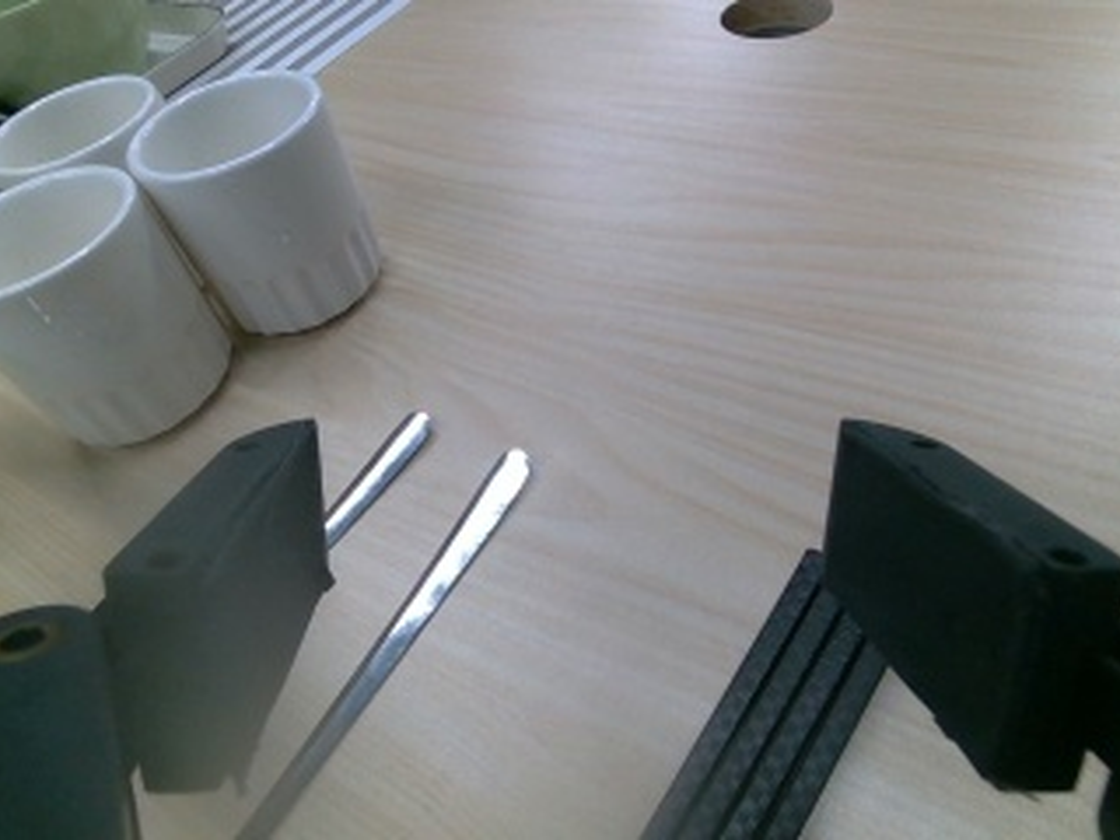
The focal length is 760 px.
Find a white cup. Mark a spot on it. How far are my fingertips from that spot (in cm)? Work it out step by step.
Where the fingertips would meet: pixel (569, 462), depth ≈ 11.2 cm
White cup: pixel (54, 278), depth ≈ 19.8 cm
Forward = object depth − fingertip depth = 19.8 − 11.2 = 8.6 cm
Right of the fingertips ≈ -12.8 cm
Down from the fingertips ≈ -4.3 cm
Straight-line distance = √(forward² + right² + down²) = √(8.6² + (-12.8)² + (-4.3)²) = 16.0 cm
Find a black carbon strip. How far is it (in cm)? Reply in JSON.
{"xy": [743, 792], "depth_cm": 14.7}
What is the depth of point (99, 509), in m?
0.23
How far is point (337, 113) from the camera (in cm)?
37.2
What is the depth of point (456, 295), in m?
0.26
